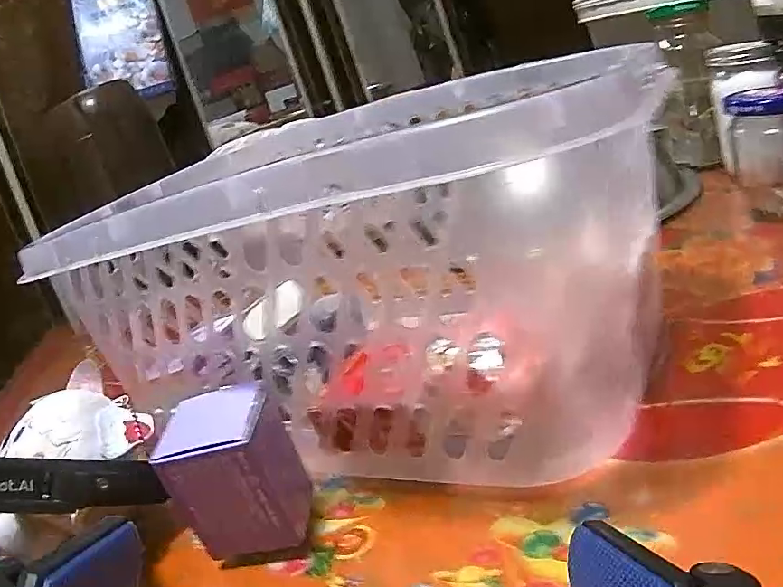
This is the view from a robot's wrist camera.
Which way the purple box at (x=238, y=475) moves to reach the doll, left or right in the image: left.
camera-frame move from the basket at (x=365, y=266) to the purple box at (x=238, y=475): 4.3 centimetres to the left, 6.8 centimetres down and 2.0 centimetres forward
The way the basket at (x=365, y=266) must go, vertically in the frame, to land at the doll is down.
